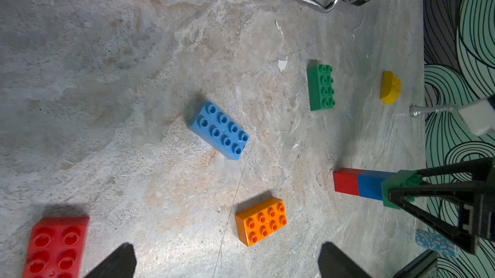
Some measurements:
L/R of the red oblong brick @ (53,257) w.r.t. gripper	Left
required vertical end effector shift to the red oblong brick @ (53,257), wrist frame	Down 0.04 m
